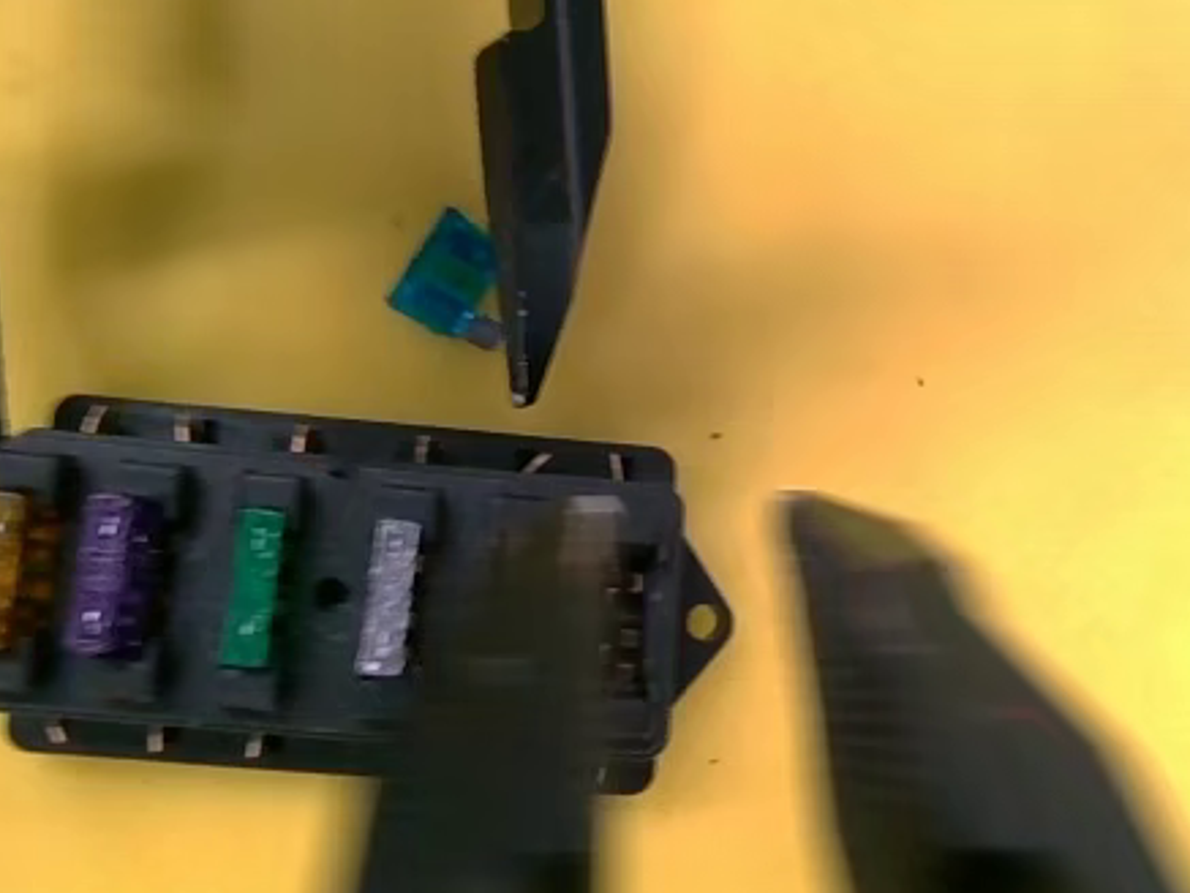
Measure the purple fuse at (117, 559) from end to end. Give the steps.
Real size ≈ 2.1 cm
Edges: (105, 658), (125, 496)
Size in pixels = √((125 − 105)² + (658 − 496)²) = 163 px
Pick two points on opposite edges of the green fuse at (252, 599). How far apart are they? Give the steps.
Real size ≈ 2.0 cm
Edges: (243, 667), (264, 511)
Size in pixels = √((264 − 243)² + (667 − 511)²) = 157 px
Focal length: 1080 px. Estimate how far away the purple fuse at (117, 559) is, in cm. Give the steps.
Depth = focal length × real size / size in pixels = 1080 × 2.1 / 163 = 13.9 cm
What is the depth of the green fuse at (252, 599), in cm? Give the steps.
Depth = focal length × real size / size in pixels = 1080 × 2.0 / 157 = 13.8 cm
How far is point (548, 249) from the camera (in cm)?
14.6
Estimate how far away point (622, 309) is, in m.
0.182
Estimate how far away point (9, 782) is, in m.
0.160
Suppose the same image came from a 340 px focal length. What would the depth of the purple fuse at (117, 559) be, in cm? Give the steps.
Depth = focal length × real size / size in pixels = 340 × 2.1 / 163 = 4.4 cm
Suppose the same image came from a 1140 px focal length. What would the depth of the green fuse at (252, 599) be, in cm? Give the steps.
Depth = focal length × real size / size in pixels = 1140 × 2.0 / 157 = 14.5 cm
